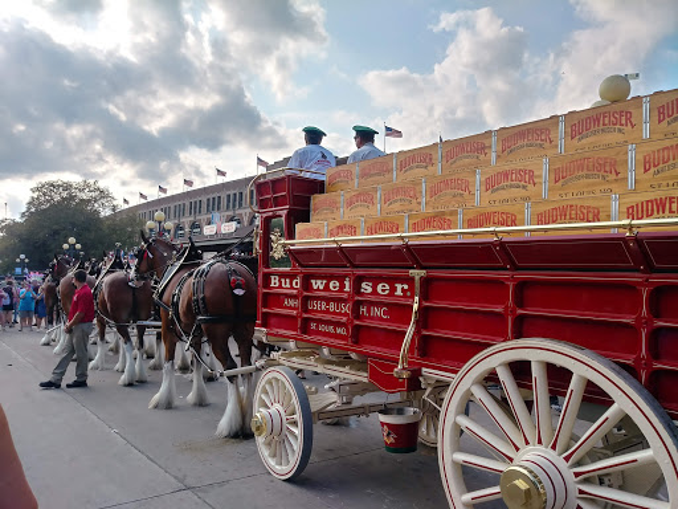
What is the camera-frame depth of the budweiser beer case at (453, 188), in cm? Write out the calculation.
Edge pixels: (425, 194), (475, 188)
True size parallel to the image plane: about 34.5 cm
Apparent size = sqrt((475 - 425)^2 + (194 - 188)^2) = 50 px
Focal length: about 510 px
Depth = focal length * true size / apparent size = 510 * 34.5 / 50 = 351.9 cm
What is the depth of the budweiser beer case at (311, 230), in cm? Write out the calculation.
Edge pixels: (295, 231), (326, 230)
True size parallel to the image plane: about 27.1 cm
Apparent size = sqrt((326 - 295)^2 + (231 - 230)^2) = 31 px
Depth = focal length * true size / apparent size = 510 * 27.1 / 31 = 445.8 cm
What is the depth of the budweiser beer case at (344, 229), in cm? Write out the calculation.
Edge pixels: (328, 229), (361, 227)
True size parallel to the image plane: about 26.5 cm
Apparent size = sqrt((361 - 328)^2 + (229 - 227)^2) = 33 px
Depth = focal length * true size / apparent size = 510 * 26.5 / 33 = 409.5 cm
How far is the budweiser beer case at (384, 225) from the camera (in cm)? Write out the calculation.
Edge pixels: (363, 227), (404, 223)
True size parallel to the image plane: about 30.5 cm
Apparent size = sqrt((404 - 363)^2 + (227 - 223)^2) = 41 px
Depth = focal length * true size / apparent size = 510 * 30.5 / 41 = 379.4 cm
